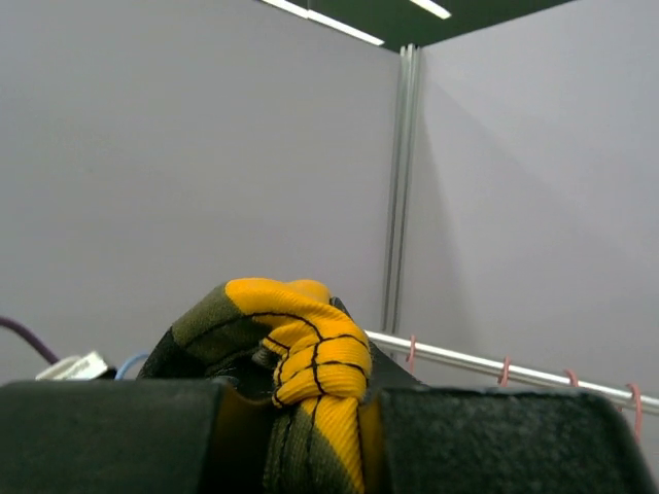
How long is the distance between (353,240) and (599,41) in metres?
0.509

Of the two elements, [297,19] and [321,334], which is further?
[297,19]

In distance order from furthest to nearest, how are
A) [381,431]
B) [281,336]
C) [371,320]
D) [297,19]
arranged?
[371,320] → [297,19] → [281,336] → [381,431]

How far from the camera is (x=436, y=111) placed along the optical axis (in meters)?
0.801

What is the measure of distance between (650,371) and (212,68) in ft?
2.496

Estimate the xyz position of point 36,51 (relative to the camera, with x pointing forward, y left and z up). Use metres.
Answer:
(0.487, 0.358, 0.243)

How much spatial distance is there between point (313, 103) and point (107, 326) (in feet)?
1.642

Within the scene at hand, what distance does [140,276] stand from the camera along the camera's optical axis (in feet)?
1.934

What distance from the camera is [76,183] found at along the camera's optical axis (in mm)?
528

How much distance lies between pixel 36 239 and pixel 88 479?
0.598 m

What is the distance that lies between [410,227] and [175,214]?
0.481 meters

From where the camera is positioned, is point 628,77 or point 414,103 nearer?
point 628,77

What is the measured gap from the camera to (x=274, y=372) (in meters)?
0.082

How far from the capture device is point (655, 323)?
0.532m

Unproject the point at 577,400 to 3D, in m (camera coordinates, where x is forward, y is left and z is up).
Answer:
(0.034, -0.021, -0.013)

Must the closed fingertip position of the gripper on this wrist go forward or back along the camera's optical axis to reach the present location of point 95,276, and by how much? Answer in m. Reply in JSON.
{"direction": "forward", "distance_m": 0.405}

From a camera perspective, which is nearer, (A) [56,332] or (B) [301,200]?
(A) [56,332]

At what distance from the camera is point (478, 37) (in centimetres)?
71.8

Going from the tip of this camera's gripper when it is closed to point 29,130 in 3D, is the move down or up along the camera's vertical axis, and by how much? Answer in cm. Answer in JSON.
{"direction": "up", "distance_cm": 16.9}

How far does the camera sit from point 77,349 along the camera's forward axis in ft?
1.812

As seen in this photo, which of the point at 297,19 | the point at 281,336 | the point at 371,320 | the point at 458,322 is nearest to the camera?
the point at 281,336

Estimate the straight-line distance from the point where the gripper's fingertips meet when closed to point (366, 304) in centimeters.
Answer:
73.6

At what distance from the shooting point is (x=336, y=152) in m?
0.777

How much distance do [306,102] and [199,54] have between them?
0.199 meters

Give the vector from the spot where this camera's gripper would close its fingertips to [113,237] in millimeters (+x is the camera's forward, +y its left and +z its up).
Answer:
(413, 299, 39)

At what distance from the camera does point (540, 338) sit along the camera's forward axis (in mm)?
653

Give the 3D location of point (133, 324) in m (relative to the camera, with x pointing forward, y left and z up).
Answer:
(0.591, 0.289, -0.110)
